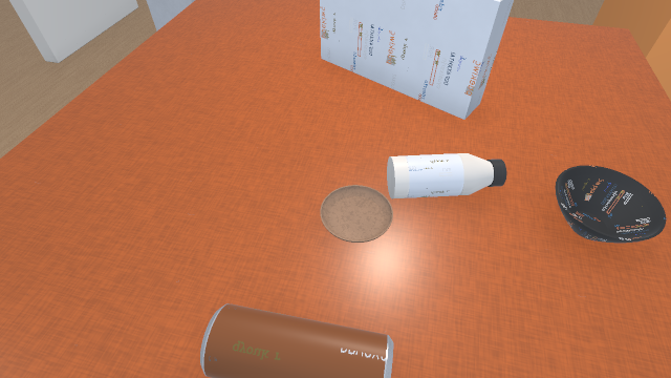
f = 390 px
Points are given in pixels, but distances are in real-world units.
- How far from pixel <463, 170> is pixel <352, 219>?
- 0.13 meters
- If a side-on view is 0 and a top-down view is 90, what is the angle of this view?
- 47 degrees
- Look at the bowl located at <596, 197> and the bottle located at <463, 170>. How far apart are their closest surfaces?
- 0.05 meters
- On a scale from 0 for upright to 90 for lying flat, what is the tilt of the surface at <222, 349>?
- 59 degrees
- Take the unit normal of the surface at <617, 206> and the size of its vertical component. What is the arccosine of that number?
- 52 degrees
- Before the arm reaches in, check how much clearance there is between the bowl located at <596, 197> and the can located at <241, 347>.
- 0.21 meters
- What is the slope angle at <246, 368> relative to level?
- 51 degrees
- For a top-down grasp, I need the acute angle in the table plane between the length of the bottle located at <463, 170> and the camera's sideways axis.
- 4 degrees
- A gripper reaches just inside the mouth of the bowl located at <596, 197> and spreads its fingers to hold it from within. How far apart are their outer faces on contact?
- 0.09 meters
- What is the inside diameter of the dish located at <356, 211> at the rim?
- 0.07 meters
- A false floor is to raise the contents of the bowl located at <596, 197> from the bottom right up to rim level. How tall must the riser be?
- 0.04 meters
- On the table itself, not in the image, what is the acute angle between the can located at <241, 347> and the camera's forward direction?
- 79 degrees
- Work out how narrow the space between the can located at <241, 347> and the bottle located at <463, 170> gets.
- 0.15 meters
